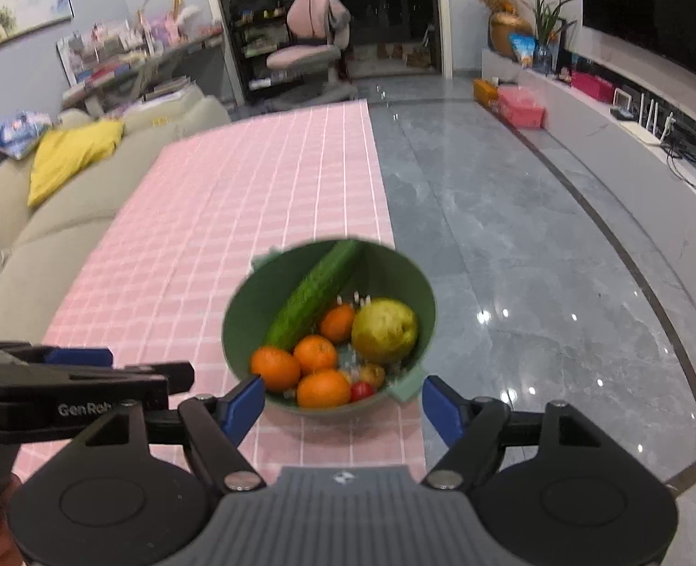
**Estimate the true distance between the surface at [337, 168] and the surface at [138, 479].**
about 65.3 cm

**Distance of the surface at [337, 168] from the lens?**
about 64.7 cm

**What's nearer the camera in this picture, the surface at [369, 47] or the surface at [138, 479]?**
the surface at [138, 479]

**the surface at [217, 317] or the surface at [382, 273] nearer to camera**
the surface at [382, 273]

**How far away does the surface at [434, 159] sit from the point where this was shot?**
about 145.3 cm

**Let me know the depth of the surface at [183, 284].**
about 48.0 cm

